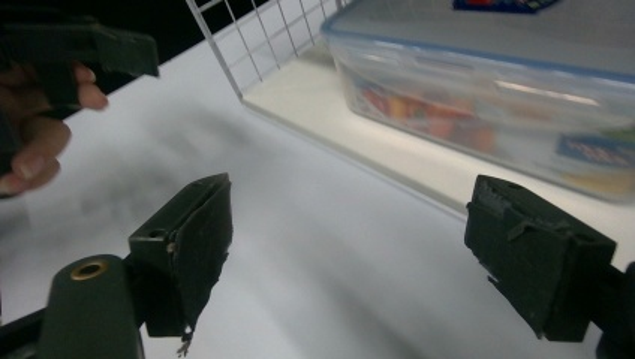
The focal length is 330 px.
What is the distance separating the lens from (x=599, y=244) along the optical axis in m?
0.062

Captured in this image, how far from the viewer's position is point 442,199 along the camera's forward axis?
0.630 ft

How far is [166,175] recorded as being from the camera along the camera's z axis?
28.9 centimetres

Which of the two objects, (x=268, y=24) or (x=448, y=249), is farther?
(x=268, y=24)

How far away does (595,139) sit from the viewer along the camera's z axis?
5.36 inches

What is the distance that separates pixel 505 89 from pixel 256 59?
1.015 ft

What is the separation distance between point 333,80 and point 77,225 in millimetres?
258

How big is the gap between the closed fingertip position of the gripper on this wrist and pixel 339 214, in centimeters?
10.1

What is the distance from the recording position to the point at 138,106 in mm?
399

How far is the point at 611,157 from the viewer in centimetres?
13.9

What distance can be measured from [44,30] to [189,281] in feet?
0.656

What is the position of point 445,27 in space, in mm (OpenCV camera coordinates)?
(68, -80, 171)

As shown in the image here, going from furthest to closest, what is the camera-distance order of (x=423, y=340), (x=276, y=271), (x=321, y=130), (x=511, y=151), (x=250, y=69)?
(x=250, y=69) → (x=321, y=130) → (x=276, y=271) → (x=511, y=151) → (x=423, y=340)

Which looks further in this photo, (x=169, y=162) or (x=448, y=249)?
(x=169, y=162)

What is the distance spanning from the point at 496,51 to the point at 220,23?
50.5 centimetres

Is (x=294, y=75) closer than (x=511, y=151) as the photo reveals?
No

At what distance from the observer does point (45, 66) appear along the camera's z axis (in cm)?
19.8

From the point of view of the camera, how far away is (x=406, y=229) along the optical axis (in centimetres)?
19.1

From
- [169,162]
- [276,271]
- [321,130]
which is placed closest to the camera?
[276,271]

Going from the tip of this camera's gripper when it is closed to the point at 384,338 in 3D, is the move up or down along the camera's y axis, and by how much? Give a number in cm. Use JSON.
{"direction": "down", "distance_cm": 7.0}

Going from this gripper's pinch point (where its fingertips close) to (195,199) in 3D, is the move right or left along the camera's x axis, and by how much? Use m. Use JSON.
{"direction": "left", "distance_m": 0.037}

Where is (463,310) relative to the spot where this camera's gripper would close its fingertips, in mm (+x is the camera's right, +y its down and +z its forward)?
(61, 56, 42)

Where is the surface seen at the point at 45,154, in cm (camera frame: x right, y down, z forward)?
(-17.9, -1.6, 21.3)

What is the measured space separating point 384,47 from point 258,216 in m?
0.136

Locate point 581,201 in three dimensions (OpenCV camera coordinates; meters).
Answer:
(0.135, 0.011, 0.164)

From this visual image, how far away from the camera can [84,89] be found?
216 mm

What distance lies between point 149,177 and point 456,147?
25.7cm
